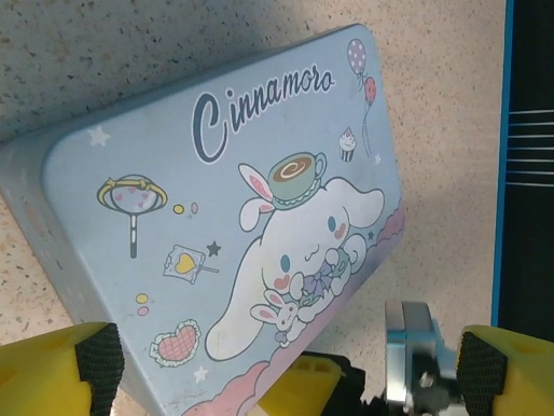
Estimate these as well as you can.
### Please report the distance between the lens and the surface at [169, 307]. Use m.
about 0.143 m

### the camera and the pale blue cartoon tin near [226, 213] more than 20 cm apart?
no

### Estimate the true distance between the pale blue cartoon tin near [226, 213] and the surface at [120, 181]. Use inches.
about 1.7 in

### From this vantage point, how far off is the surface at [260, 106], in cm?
about 16.2 cm

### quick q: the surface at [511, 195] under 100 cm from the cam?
yes

